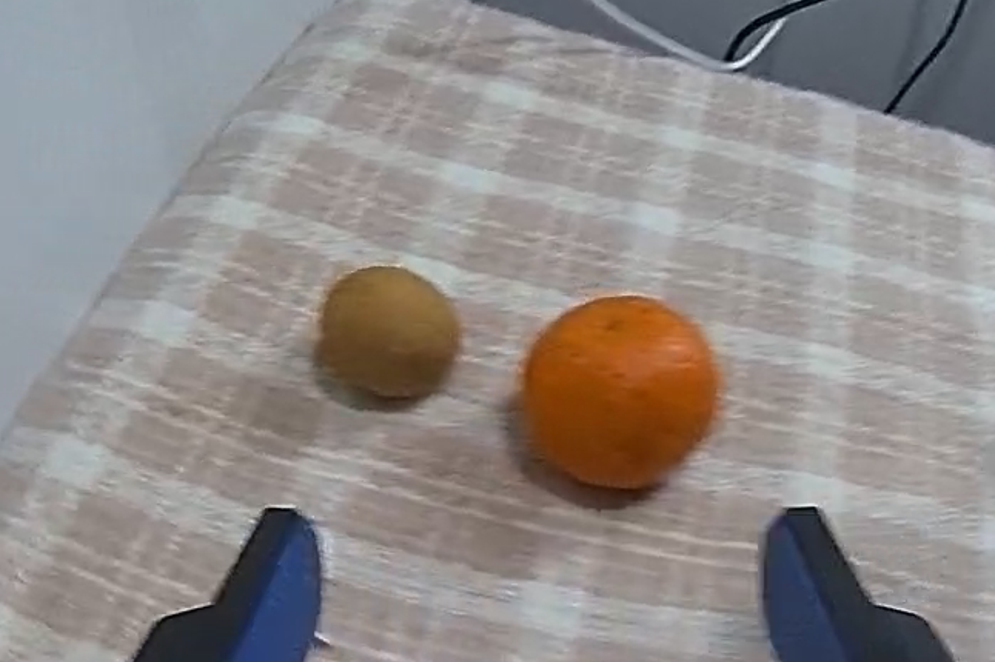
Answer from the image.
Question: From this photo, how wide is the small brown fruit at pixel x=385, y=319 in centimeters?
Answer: 2.8cm

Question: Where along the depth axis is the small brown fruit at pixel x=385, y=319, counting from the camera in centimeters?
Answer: 18.4cm

